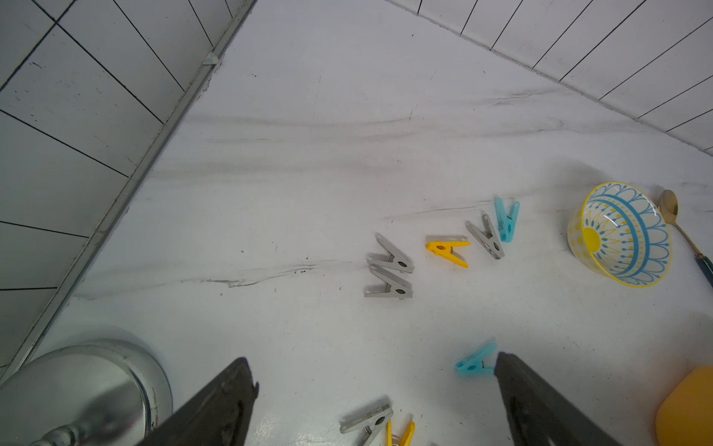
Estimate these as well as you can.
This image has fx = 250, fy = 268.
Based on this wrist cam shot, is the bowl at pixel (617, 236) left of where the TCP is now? Nope
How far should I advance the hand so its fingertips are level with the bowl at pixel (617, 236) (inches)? 9.2
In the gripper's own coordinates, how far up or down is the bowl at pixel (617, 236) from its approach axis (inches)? 3.2 down
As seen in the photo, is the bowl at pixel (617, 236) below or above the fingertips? Above
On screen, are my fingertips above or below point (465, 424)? Above
